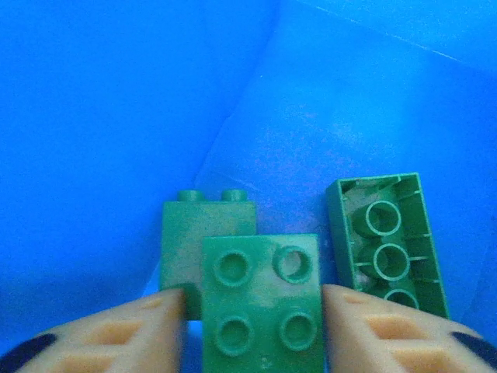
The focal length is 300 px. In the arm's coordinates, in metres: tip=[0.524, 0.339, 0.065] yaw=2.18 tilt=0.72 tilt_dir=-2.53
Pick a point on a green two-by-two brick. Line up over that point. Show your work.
Green two-by-two brick: at (261, 272)
Where the gripper would land: (253, 301)
Error right in the picture ≈ 0.002 m
Error up in the picture ≈ 0.010 m
Picture right, in the arm's axes = (cos(yaw), sin(yaw)) = (cos(2.18), sin(2.18)) = (-0.572, 0.820)
Picture up, in the arm's axes = (-sin(yaw), cos(yaw)) = (-0.820, -0.572)
Move = error right * picture right + error up * picture up = 0.002 * (-0.572, 0.820) + 0.010 * (-0.820, -0.572) = (-0.009, -0.004) m
Target = tip + move = (0.524, 0.339) + (-0.009, -0.004) = (0.515, 0.335) m
Distance to move = sqrt((-0.009)^2 + (-0.004)^2) = 0.010 m
Lined up before moving (within 0.02 m)? 0.010 < 0.02, so yes
